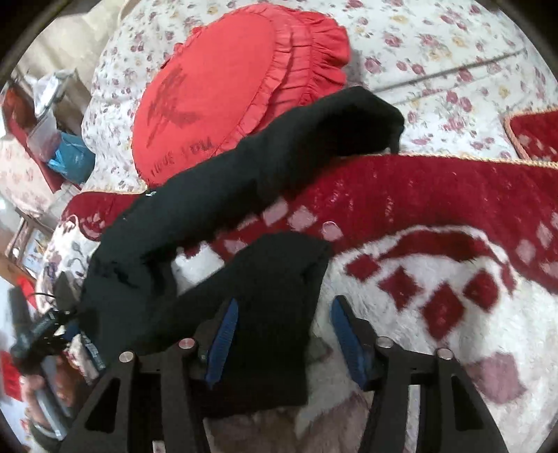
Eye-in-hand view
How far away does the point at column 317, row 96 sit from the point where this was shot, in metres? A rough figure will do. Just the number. 0.19
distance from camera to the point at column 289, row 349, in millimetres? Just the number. 111
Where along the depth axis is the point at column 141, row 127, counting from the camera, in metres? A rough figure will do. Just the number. 0.26
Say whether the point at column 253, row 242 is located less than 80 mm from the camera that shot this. No
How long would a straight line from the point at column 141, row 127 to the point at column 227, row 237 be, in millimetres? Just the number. 278
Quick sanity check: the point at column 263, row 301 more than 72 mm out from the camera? Yes
